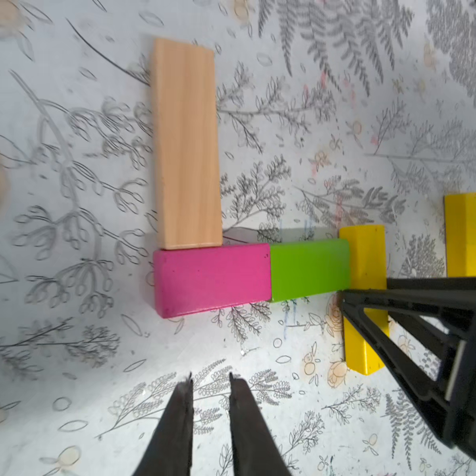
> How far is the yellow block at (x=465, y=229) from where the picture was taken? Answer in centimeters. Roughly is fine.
22 cm
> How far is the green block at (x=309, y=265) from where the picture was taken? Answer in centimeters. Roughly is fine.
15 cm
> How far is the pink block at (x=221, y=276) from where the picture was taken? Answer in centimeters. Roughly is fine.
13 cm
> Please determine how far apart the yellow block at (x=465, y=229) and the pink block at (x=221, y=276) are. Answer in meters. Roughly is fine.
0.23 m
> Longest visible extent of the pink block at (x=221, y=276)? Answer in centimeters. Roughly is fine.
6 cm
